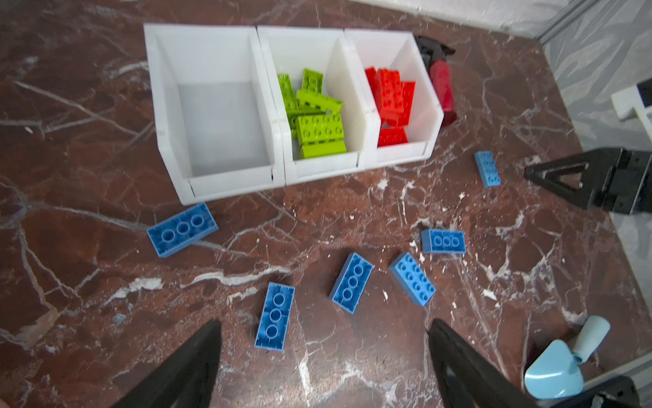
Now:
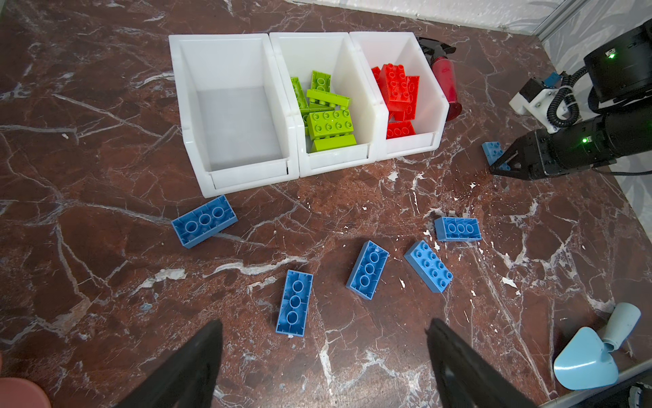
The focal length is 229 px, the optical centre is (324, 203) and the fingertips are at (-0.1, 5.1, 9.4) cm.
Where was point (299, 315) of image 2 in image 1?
[279, 329]
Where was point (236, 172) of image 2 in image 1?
[217, 179]
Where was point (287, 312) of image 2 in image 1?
[267, 325]
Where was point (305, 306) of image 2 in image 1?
[285, 319]
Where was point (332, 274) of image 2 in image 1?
[315, 286]
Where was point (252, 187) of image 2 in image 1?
[234, 194]
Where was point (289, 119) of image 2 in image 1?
[274, 126]
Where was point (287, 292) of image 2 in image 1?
[268, 305]
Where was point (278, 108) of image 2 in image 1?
[264, 111]
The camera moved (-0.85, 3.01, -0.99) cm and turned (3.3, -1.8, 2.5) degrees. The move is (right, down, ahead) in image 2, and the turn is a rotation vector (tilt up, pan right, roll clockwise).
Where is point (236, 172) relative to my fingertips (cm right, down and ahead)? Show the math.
In image 1: (217, 179)
Lens distortion: small
With the camera's turn undone = (217, 179) rotated by (-3.3, 1.8, -2.5) degrees = (225, 197)
Disparity in y = 197 - 172 = 25 px
Pixels from centre = 197 - 203 = -6 px
Depth = (focal length × move down - pixels from centre × move ahead) / disparity = (229 × 3.01 - (-6) × (-0.99)) / 25 = (689.29 - 5.94) / 25 = 683.35 / 25 = 27.3 cm
Right of the camera ≈ -10.6 cm
Down from the camera ≈ -3.4 cm
From the fingertips = (right, down, depth) - fingertips = (-10.6, -3.4, 27.3) - (-0.1, 5.1, 9.4) = (-10.5, -8.5, 17.9) cm
Would closing now pinch that exact spot? no
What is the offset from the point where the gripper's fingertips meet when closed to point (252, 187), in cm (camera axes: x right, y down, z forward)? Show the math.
In image 1: (234, 194)
Lens distortion: small
With the camera's turn undone = (234, 194) rotated by (-3.3, 1.8, -2.5) degrees = (242, 211)
Disparity in y = 211 - 187 = 24 px
Pixels from centre = 211 - 203 = 8 px
Depth = (focal length × move down - pixels from centre × move ahead) / disparity = (229 × 3.01 - 8 × (-0.99)) / 24 = (689.29 - (-7.92)) / 24 = 697.21 / 24 = 29.1 cm
Right of the camera ≈ -9.2 cm
Down from the camera ≈ -1.9 cm
From the fingertips = (right, down, depth) - fingertips = (-9.2, -1.9, 29.1) - (-0.1, 5.1, 9.4) = (-9.1, -7.0, 19.7) cm
Would closing now pinch that exact spot? no
